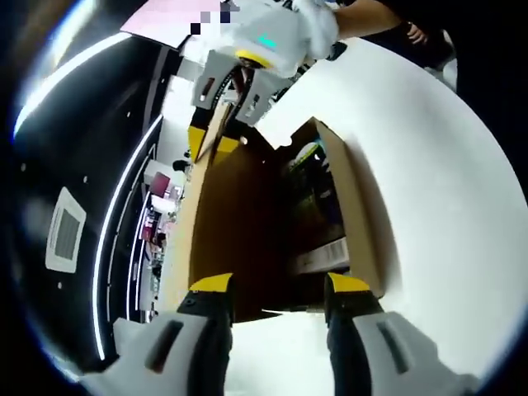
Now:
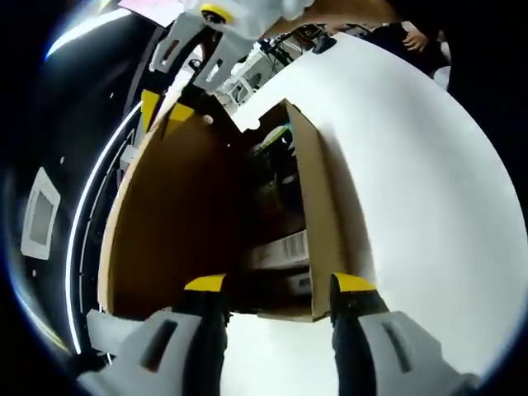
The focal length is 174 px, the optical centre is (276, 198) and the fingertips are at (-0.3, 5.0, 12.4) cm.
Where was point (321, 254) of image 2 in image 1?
[358, 257]
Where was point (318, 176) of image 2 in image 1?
[351, 188]
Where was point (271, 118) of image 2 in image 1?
[302, 135]
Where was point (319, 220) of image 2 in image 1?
[355, 229]
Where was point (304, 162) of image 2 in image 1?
[338, 178]
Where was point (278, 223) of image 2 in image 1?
[319, 232]
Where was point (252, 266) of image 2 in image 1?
[297, 271]
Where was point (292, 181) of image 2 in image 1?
[329, 195]
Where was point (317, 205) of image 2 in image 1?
[352, 215]
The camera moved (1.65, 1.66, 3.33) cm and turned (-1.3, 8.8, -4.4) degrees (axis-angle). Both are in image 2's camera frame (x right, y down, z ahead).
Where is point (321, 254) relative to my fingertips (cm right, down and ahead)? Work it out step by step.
Match in image 1: (358, 257)
Lens distortion: too large to triangulate
Estimated depth: about 14.4 cm
Right of the camera: about 3.9 cm
Down from the camera: about 4.9 cm
Offset = (right, down, depth) - fingertips = (3.9, 4.9, 14.4) - (-0.3, 5.0, 12.4) = (4.2, -0.1, 2.0) cm
Between the fingers? no
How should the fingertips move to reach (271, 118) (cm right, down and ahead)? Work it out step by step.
Match in image 1: (302, 135)
Lens distortion: too large to triangulate
Estimated depth: about 28.2 cm
Right of the camera: about -0.9 cm
Down from the camera: about -14.1 cm
Offset = (right, down, depth) - fingertips = (-0.9, -14.1, 28.2) - (-0.3, 5.0, 12.4) = (-0.6, -19.1, 15.8) cm
Between the fingers? no
